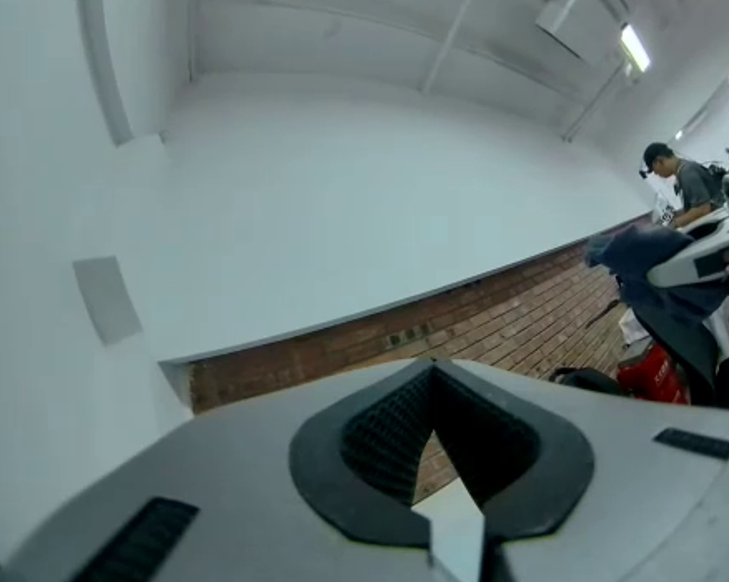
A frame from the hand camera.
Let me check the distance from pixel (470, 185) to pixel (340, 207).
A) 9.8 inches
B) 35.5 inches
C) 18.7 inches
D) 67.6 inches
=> C)
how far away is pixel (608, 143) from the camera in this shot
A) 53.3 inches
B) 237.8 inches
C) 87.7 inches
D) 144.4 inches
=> A)
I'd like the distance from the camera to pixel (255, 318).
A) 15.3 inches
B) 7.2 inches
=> A)
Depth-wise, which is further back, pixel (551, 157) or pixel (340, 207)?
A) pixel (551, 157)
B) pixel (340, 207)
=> A)
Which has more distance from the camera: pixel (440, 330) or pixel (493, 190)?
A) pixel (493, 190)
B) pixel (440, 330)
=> A)
